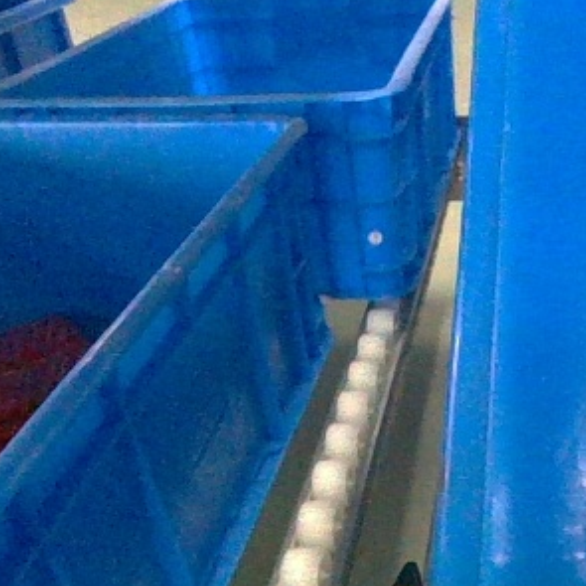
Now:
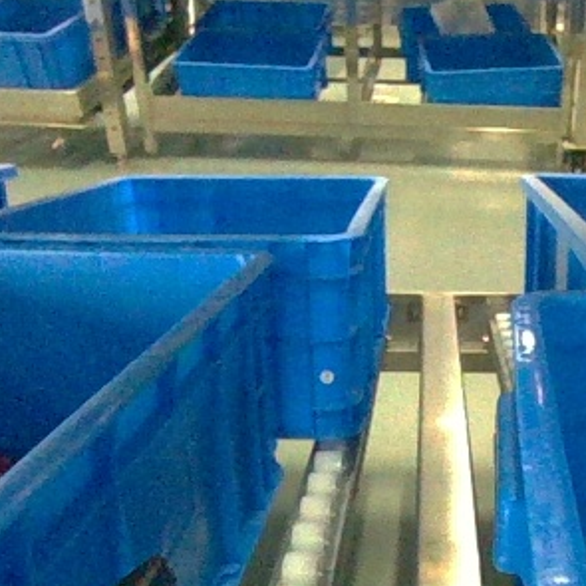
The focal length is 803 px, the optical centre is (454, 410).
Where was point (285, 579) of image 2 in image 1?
[327, 451]
